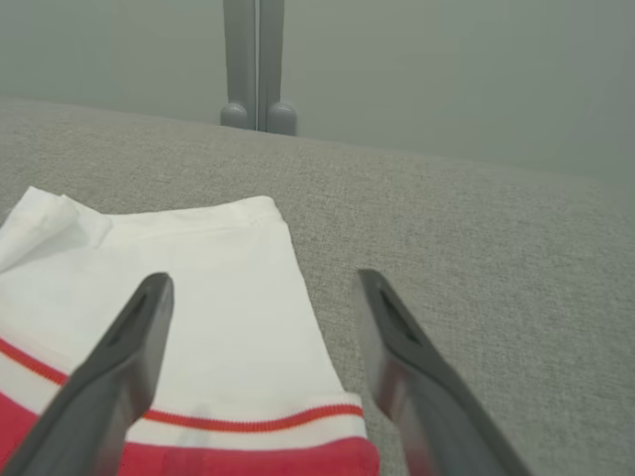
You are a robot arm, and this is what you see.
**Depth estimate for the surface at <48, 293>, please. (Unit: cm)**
around 15.6 centimetres

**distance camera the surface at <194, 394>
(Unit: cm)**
around 14.2 centimetres

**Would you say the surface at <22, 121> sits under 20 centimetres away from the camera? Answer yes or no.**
no

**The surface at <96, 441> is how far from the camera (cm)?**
around 6.3 centimetres

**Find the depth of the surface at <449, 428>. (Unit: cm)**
around 7.3 centimetres

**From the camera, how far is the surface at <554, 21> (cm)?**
around 52.2 centimetres

